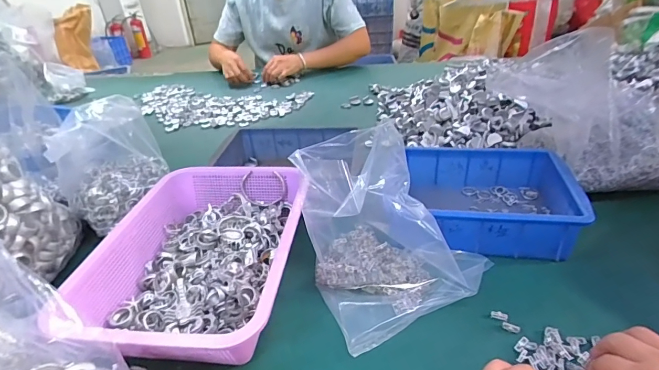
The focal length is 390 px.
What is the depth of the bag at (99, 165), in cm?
57.0
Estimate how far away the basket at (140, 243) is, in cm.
47.7
